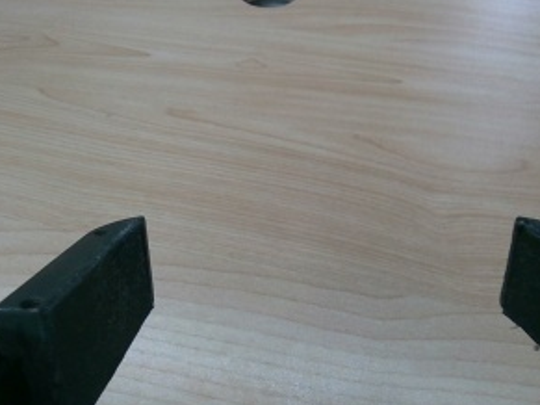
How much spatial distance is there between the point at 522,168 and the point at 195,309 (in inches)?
7.46

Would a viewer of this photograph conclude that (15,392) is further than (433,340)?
No

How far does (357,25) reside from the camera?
30.5 centimetres

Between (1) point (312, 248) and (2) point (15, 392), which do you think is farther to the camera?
(1) point (312, 248)

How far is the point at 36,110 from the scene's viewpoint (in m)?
0.26

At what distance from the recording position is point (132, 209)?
21.2 centimetres

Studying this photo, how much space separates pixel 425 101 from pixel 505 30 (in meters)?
0.11

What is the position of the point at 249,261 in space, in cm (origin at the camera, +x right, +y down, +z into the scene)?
(-0.9, 2.8, 19.1)

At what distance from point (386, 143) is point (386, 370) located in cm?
12.7

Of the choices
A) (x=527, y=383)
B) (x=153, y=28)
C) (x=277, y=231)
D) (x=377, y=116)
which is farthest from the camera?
(x=153, y=28)

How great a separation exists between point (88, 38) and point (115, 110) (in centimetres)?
9.0

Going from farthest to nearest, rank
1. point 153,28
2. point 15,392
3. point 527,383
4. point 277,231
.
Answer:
1. point 153,28
2. point 277,231
3. point 527,383
4. point 15,392

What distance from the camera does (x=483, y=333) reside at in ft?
0.54

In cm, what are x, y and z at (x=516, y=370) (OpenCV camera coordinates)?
(10.0, 6.8, 15.5)

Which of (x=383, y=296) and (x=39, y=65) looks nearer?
(x=383, y=296)

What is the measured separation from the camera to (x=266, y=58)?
284 millimetres

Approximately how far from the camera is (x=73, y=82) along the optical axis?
0.28 metres

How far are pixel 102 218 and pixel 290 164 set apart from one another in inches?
4.00

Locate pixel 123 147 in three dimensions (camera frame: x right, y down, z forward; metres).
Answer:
(-0.084, -0.032, 0.238)

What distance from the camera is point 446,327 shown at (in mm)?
167

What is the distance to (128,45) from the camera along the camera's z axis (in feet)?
0.98

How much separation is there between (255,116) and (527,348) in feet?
0.61

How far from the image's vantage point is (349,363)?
16.1cm
